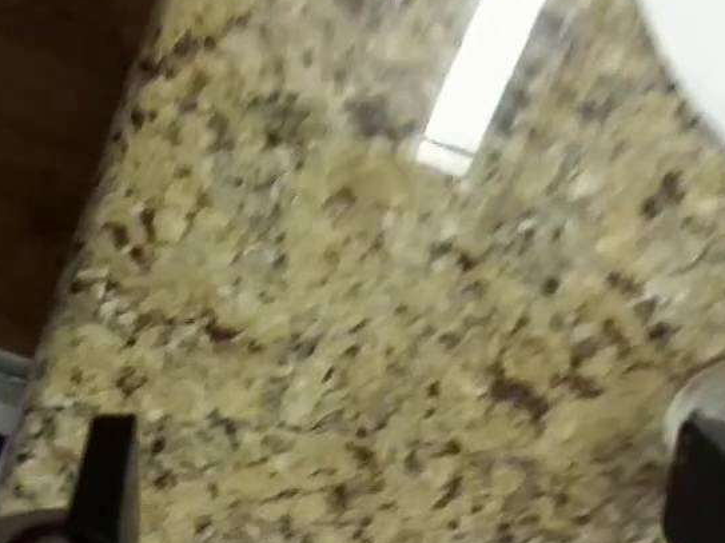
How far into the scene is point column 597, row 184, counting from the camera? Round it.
It's 41 centimetres away.
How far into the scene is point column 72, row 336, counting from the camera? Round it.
It's 37 centimetres away.
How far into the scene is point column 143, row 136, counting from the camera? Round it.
It's 35 centimetres away.
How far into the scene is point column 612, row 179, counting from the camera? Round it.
It's 41 centimetres away.
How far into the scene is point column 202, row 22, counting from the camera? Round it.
It's 35 centimetres away.
